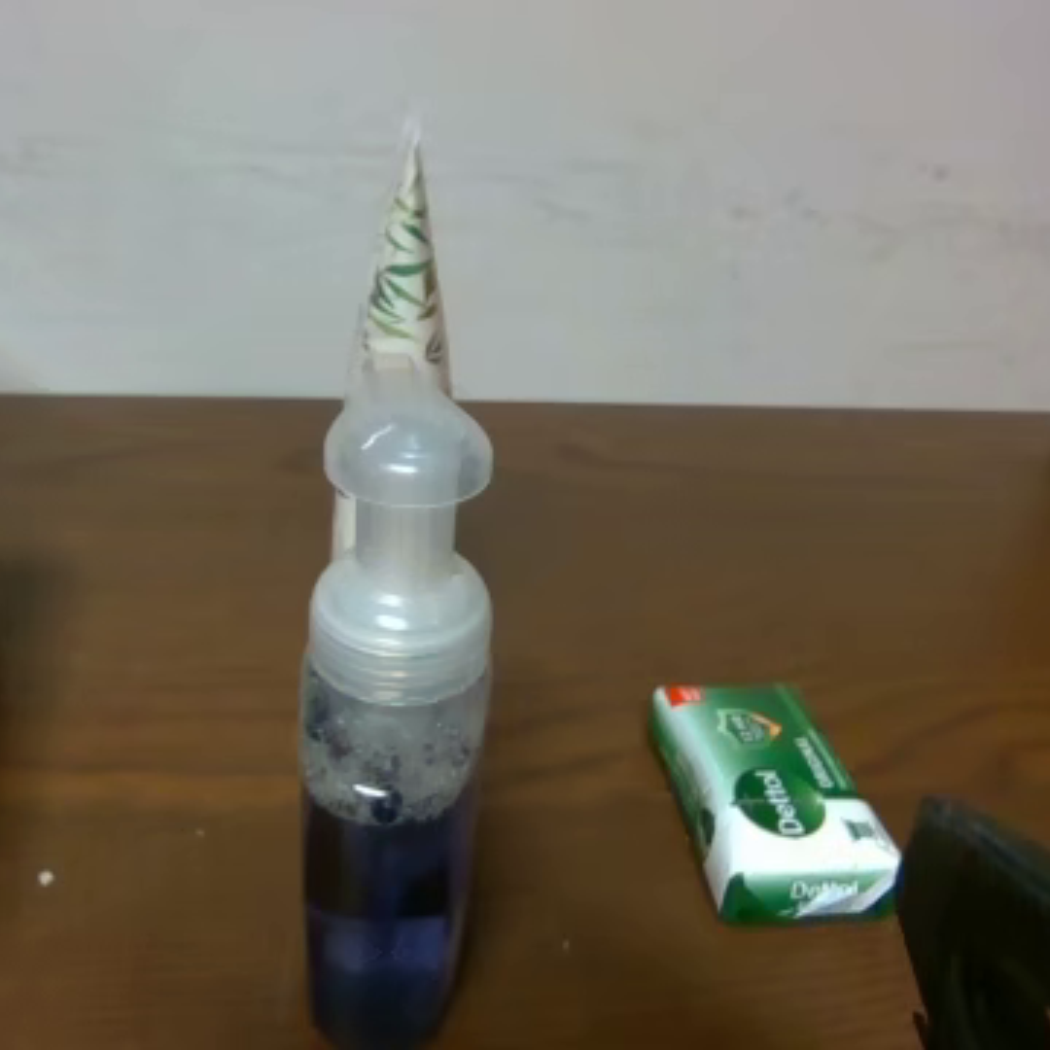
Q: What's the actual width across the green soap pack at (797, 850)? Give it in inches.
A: 2.1 inches
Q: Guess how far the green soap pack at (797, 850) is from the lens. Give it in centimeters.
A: 28.1 centimeters
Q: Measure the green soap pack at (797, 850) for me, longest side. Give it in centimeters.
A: 8.4 centimeters
